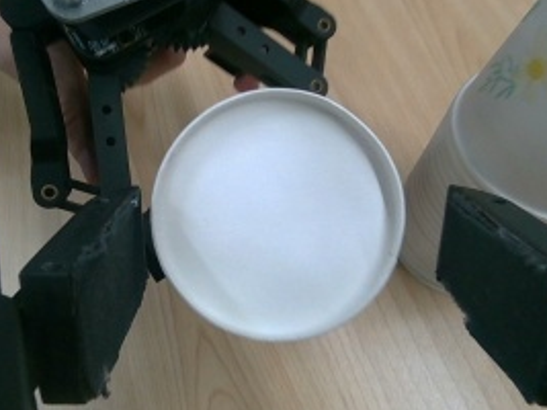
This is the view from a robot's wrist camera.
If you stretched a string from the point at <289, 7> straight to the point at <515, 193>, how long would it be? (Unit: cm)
Taking depth into account, the point at <289, 7> and the point at <515, 193> are 10.0 cm apart.
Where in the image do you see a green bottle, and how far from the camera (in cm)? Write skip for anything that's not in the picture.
skip
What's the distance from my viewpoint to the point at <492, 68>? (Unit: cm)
In camera coordinates, the point at <492, 68> has a depth of 15.0 cm.
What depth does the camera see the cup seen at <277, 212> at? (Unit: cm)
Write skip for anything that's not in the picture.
In camera coordinates, the cup seen at <277, 212> has a depth of 11.9 cm.
